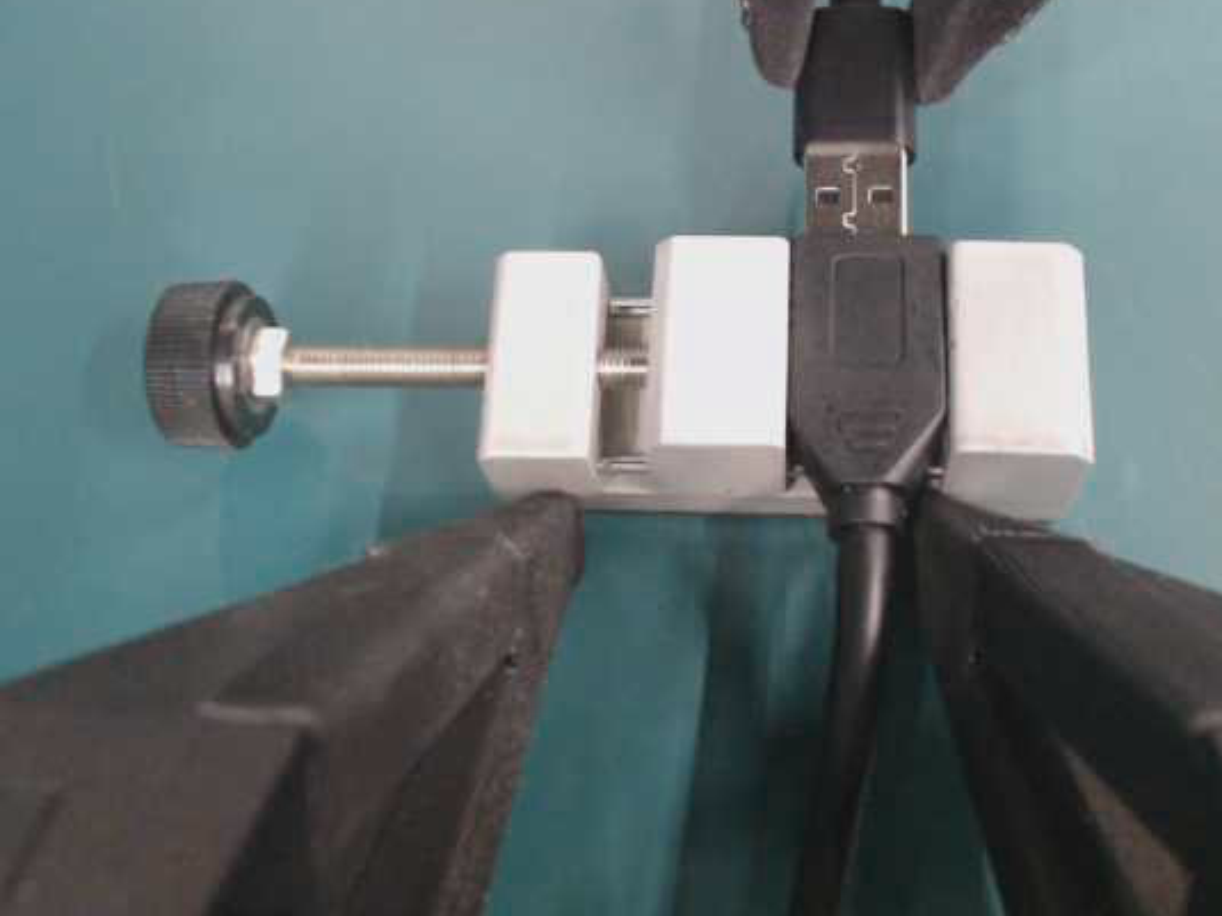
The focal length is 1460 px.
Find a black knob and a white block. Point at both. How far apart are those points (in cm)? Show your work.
Black knob: at (206, 320), depth ≈ 15.0 cm
White block: at (1017, 462), depth ≈ 14.2 cm
Difference in the image plane ≈ 8.3 cm
Depth difference = 15.0 - 14.2 = 0.8 cm
Total distance = √(difference in the image plane² + depth difference²) = √(8.3² + 0.8²) = 8.3 cm
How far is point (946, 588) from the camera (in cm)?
14.6
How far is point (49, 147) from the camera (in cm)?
18.6
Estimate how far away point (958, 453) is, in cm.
14.1
